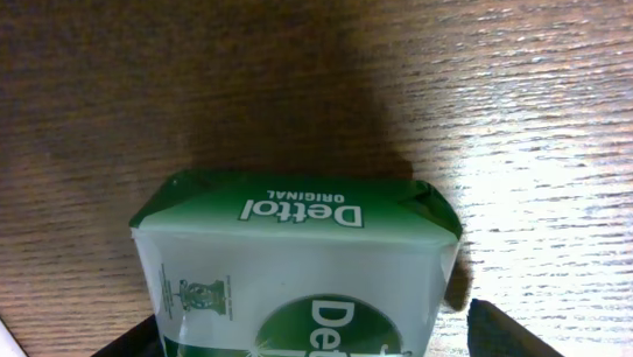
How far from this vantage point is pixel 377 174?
0.084 meters

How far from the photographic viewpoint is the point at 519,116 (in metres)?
0.078

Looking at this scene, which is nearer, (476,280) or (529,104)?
(529,104)

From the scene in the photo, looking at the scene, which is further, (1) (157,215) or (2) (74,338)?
(2) (74,338)

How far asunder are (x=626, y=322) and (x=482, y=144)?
0.073 metres

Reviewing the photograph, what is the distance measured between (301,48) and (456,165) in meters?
0.041

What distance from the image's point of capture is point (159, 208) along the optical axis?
64 mm

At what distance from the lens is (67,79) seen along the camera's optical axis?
76 mm

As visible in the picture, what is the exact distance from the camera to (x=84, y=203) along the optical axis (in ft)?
0.291

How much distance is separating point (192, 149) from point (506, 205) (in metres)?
0.072

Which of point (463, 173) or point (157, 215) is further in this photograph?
point (463, 173)

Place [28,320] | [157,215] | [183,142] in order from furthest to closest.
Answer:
[28,320] → [183,142] → [157,215]

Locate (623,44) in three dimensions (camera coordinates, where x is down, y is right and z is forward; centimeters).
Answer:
(-2.5, 5.9, 7.1)

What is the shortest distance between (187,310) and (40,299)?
0.216 feet

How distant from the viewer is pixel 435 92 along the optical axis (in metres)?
0.076

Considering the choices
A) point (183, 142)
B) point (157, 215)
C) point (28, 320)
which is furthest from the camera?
point (28, 320)

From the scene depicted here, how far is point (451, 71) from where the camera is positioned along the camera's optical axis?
2.93 inches

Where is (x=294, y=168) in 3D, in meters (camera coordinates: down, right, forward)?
(-0.002, -0.005, 0.084)

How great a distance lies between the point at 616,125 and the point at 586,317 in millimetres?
56

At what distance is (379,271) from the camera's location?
60 millimetres

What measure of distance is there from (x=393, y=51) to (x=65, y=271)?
0.097 m

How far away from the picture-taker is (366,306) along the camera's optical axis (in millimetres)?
63

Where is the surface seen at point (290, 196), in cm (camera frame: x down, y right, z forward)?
(0.3, -0.5, 7.1)
